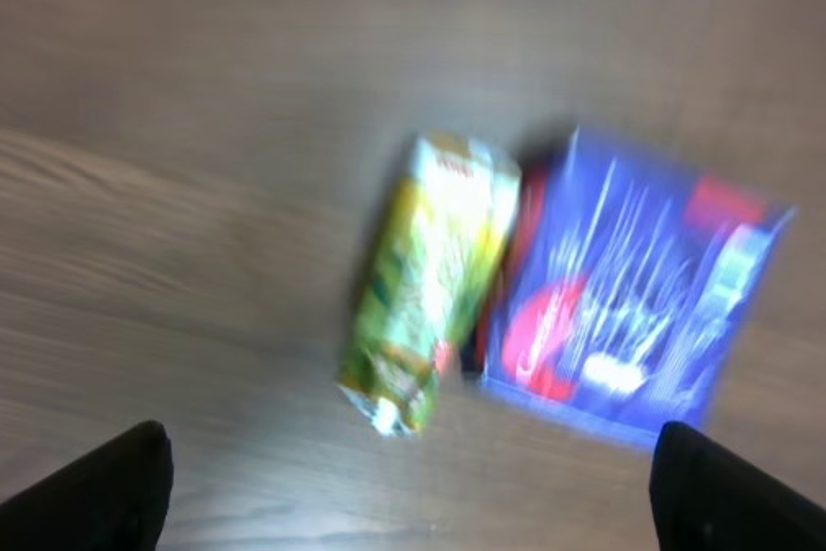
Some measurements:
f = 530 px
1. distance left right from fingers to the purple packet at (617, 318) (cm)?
9.4 cm to the right, more or less.
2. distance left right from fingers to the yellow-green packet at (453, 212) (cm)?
2.3 cm to the right, more or less.
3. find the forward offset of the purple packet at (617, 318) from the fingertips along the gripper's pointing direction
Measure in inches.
The purple packet at (617, 318): 5.1 in.
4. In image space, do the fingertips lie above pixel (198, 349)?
No.
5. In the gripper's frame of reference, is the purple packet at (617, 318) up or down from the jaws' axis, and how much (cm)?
The gripper should go 5.1 cm down.
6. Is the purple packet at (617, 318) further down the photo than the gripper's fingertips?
No.
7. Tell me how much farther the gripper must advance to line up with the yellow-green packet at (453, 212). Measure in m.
Estimated 0.154 m.
